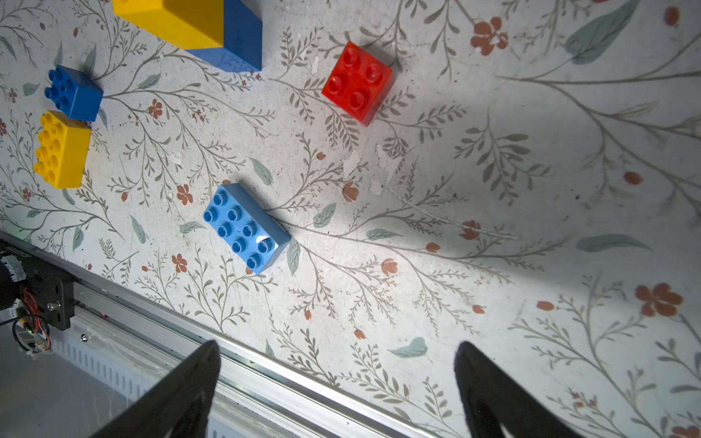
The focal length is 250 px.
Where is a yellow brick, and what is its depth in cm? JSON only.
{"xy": [64, 139], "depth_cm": 23.1}
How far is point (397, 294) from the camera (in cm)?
17.6
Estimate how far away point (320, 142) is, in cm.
17.7
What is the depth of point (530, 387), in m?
0.159
